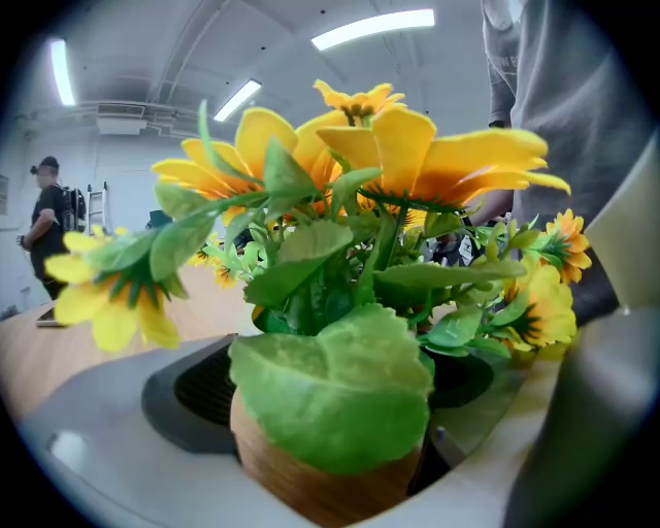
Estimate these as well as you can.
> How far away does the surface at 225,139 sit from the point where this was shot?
268.0 centimeters.
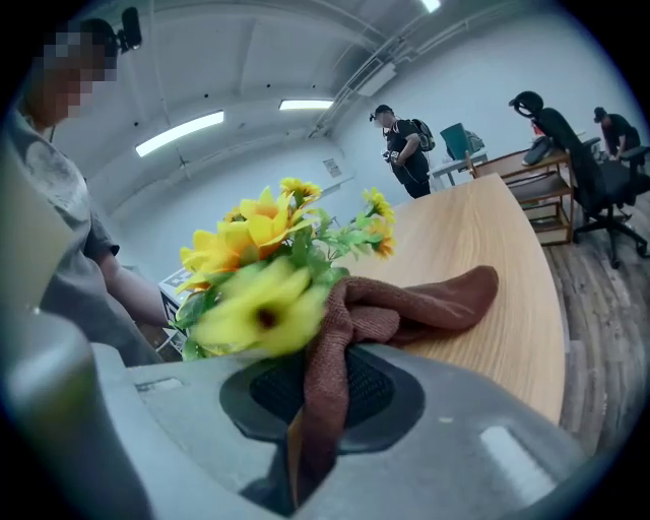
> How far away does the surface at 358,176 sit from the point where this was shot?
427.9 centimeters.
